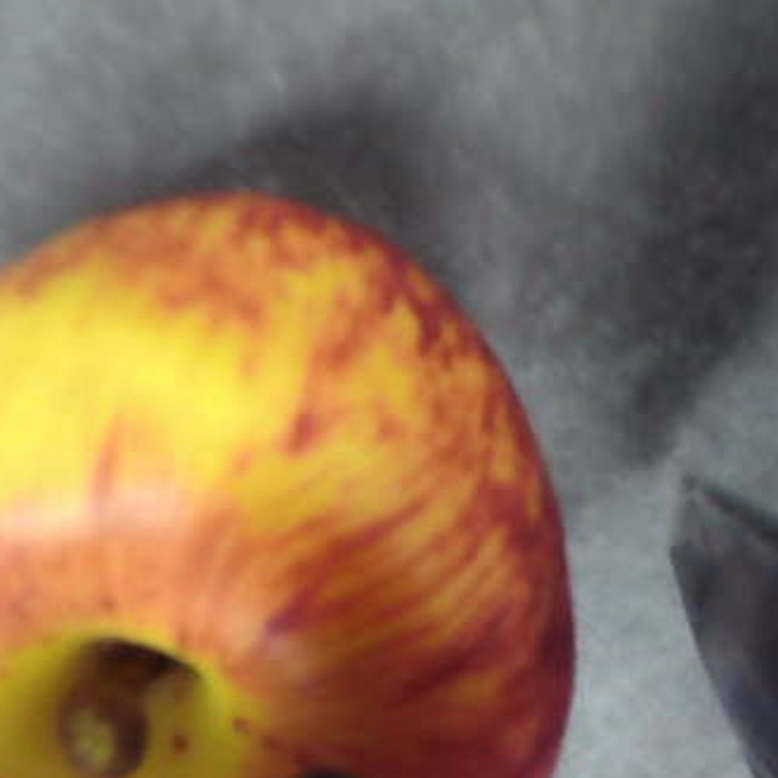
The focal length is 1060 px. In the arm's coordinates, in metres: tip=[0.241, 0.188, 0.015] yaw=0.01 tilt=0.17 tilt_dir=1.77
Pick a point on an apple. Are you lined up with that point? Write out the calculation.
Apple: pixel (171, 516)
Going straight down, the gripper lands at: (306, 503)
Error right in the image ≈ -0.009 m
Error up in the image ≈ 0.023 m
Image right, in the arm's axes = (cos(yaw), sin(yaw)) = (cos(0.01), sin(0.01)) = (1.000, 0.010)
Image up, in the arm's axes = (-sin(yaw), cos(yaw)) = (-0.010, 1.000)
Move = error right · image right + error up · image up = -0.009 · (1.000, 0.010) + 0.023 · (-0.010, 1.000) = (-0.009, 0.023) m
Goal = tip + move = (0.241, 0.188) + (-0.009, 0.023) = (0.232, 0.211) m
Distance to move = √((-0.009)² + 0.023²) = 0.025 m
Lined up (within 0.02 m)? 0.025 ≥ 0.02, so no
